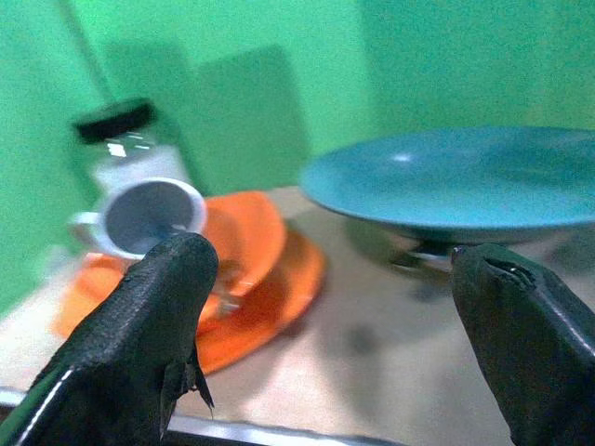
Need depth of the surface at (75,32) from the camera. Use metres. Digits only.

0.438

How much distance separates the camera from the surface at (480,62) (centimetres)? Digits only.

35.3

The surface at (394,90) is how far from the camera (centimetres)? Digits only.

38.5

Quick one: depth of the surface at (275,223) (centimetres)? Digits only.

28.9

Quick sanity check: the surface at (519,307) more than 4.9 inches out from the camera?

No

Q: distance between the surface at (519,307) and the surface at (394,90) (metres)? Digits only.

0.352

